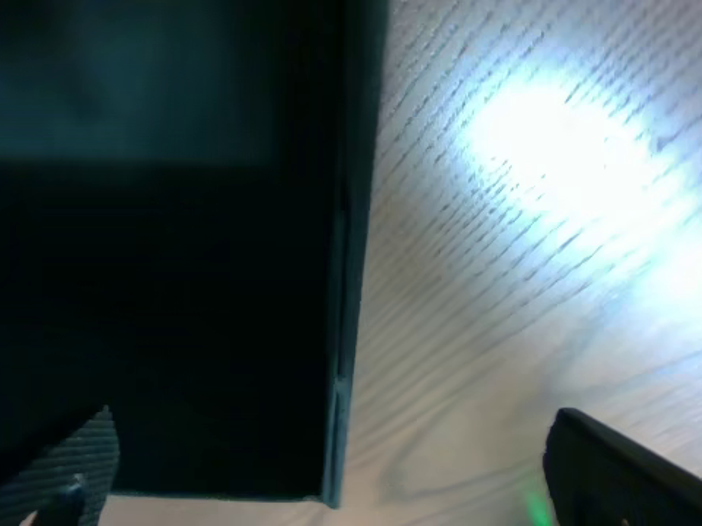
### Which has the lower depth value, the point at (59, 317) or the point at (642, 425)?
point at (59, 317)

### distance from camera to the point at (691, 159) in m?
0.146

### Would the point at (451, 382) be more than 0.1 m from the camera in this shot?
Yes.

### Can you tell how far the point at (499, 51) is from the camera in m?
0.124

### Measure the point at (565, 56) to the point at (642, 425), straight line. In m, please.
0.197

